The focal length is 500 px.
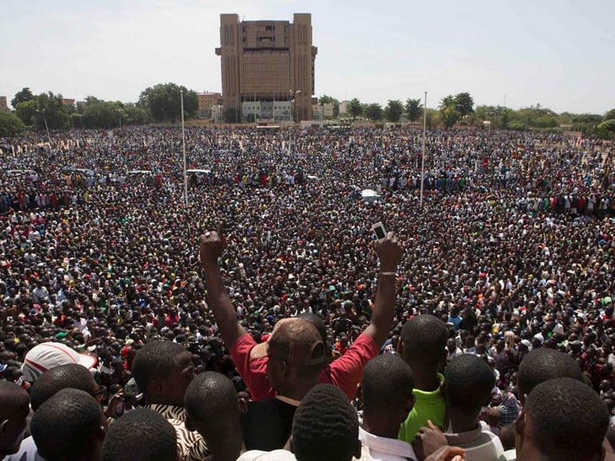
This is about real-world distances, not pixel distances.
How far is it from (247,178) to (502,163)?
629 inches

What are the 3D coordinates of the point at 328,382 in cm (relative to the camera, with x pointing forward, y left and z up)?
(230, -9, -69)

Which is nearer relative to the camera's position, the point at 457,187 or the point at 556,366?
the point at 556,366

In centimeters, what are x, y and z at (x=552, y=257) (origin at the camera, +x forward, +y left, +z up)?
(1362, -663, -74)

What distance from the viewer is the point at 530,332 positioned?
7698 mm

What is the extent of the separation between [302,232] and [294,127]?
50.4 meters

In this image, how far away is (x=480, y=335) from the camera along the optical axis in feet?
23.4

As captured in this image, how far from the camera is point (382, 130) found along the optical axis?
5914 centimetres

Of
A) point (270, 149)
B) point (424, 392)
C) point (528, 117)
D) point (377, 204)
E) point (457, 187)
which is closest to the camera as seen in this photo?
point (424, 392)

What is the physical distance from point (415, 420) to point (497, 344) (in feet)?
15.9

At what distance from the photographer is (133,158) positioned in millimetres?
35799

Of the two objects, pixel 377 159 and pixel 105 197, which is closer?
pixel 105 197

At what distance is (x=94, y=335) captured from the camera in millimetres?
7544

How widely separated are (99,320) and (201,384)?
288 inches

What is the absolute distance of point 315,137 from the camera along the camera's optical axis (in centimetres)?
4903

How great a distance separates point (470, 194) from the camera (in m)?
24.1

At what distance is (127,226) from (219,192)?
829cm

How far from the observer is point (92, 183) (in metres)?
26.5

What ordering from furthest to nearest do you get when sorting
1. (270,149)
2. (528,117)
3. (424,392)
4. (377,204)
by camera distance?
(528,117) > (270,149) > (377,204) > (424,392)

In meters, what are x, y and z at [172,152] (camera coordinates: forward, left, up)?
(39.20, 10.47, 6.07)

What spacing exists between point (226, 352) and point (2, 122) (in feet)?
217

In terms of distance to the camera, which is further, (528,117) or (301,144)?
(528,117)

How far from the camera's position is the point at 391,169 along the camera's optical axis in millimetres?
29227
